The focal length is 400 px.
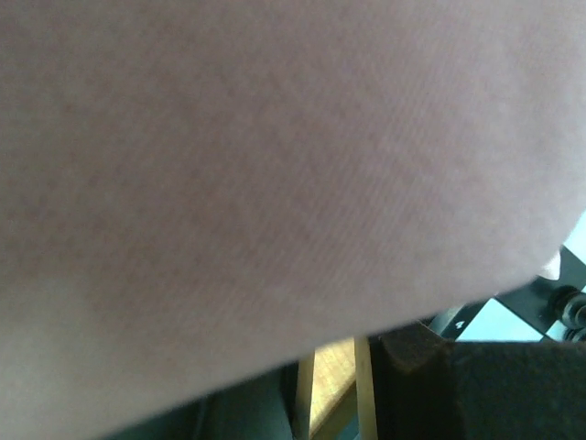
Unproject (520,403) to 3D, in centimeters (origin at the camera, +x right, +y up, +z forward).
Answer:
(1.8, -1.4, 2.9)

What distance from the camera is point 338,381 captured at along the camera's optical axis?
16.7 cm

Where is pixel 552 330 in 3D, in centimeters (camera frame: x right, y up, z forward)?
(10.7, -4.6, 15.1)

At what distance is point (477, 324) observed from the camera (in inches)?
5.81

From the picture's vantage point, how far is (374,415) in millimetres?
55

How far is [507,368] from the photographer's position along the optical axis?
0.03 m

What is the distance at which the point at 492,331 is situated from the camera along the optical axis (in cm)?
14.9

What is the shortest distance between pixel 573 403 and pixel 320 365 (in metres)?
0.14

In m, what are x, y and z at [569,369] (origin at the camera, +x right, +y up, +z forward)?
(0.023, -0.012, 0.030)

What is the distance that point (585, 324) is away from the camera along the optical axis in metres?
0.14

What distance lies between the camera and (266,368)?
0.154 feet

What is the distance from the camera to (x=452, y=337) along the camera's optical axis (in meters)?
0.15

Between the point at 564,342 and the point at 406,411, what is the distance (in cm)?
2.0

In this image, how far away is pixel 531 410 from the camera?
28 millimetres
